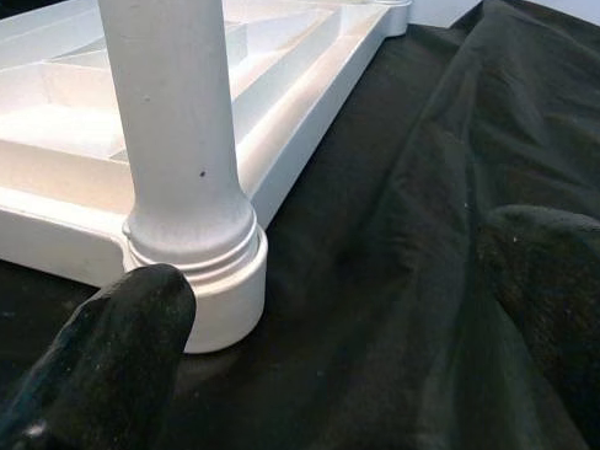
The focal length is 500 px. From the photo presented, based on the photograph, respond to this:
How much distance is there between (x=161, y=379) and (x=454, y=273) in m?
0.18

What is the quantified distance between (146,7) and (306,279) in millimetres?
139

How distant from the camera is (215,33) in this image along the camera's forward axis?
0.455 ft

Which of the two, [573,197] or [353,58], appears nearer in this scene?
[573,197]

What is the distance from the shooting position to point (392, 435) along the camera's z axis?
160 mm

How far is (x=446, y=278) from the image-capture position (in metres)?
0.23

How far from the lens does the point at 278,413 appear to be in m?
0.17

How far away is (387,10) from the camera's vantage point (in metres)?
0.52

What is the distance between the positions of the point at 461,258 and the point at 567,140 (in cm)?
16.6

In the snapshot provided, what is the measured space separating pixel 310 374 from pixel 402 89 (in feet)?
1.06

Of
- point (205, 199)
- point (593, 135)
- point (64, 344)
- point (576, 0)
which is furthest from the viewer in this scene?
point (576, 0)

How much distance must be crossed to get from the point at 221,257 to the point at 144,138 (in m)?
0.05

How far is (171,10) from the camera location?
0.415ft

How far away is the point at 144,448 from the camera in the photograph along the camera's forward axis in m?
0.07

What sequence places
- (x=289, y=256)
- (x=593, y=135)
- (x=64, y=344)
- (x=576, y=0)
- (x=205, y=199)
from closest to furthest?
(x=64, y=344) → (x=205, y=199) → (x=289, y=256) → (x=593, y=135) → (x=576, y=0)

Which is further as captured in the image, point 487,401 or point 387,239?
point 387,239

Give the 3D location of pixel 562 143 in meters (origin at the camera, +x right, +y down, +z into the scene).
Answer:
(0.181, -0.057, 0.345)

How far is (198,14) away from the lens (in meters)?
0.13

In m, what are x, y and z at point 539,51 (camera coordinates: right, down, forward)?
(0.235, -0.171, 0.486)

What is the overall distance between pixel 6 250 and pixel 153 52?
0.14 meters

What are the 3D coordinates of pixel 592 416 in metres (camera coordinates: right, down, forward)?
(0.041, 0.027, 0.072)

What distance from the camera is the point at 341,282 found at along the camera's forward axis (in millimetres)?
227

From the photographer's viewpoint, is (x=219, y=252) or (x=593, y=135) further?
(x=593, y=135)
